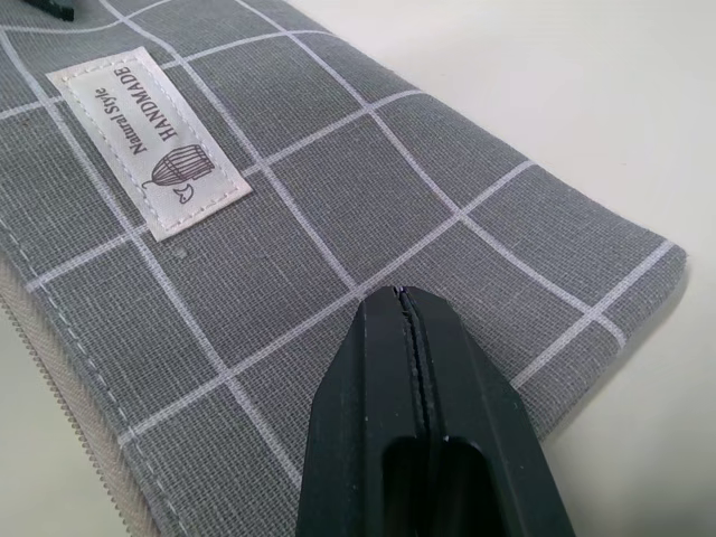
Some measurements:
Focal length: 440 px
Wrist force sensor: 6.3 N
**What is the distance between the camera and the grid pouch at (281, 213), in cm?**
10.8 centimetres

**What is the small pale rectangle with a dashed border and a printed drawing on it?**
It is a label sewn onto the grey item.

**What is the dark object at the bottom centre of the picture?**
The gripper's jaws

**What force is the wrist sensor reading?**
6.3 N

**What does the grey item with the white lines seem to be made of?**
Woven fabric

